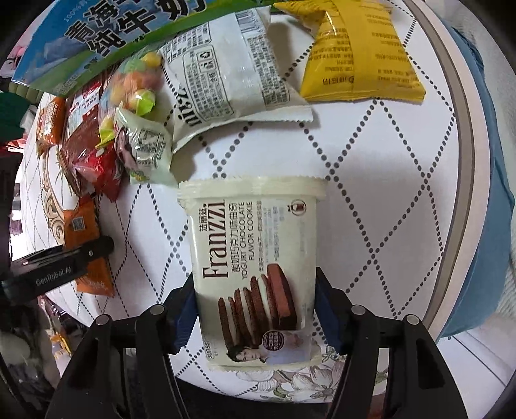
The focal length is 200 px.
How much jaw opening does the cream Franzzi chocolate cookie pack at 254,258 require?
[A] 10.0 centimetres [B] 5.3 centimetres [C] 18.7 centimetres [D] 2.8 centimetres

[B]

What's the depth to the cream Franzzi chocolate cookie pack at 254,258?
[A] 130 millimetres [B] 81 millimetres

[B]

